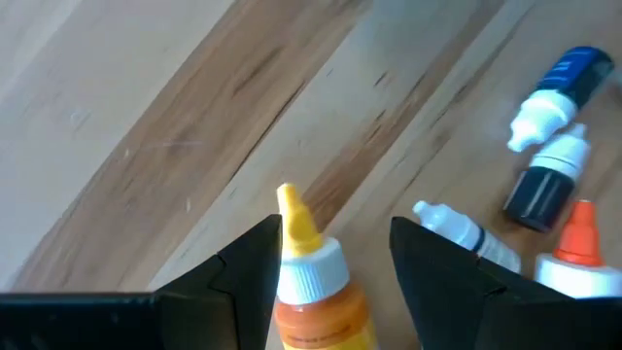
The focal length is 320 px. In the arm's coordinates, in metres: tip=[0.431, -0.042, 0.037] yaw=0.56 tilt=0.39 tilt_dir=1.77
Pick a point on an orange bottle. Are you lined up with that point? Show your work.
Orange bottle: pixel (313, 291)
Where the gripper would land: (327, 223)
Gap right in the image ≈ -0.010 m
Gap up in the image ≈ -0.021 m
Image right, in the arm's axes = (cos(yaw), sin(yaw)) = (cos(0.56), sin(0.56)) = (0.847, 0.531)
Image up, in the arm's axes = (-sin(yaw), cos(yaw)) = (-0.531, 0.847)
Move = gap right × image right + gap up × image up = -0.010 × (0.847, 0.531) + (-0.021) × (-0.531, 0.847) = (0.003, -0.023) m
Goal = tip + move = (0.431, -0.042) + (0.003, -0.023) = (0.434, -0.065) m
Length of the move = √(0.003² + (-0.023)²) = 0.023 m
Lined up (within 0.02 m)? 0.023 ≥ 0.02, so no
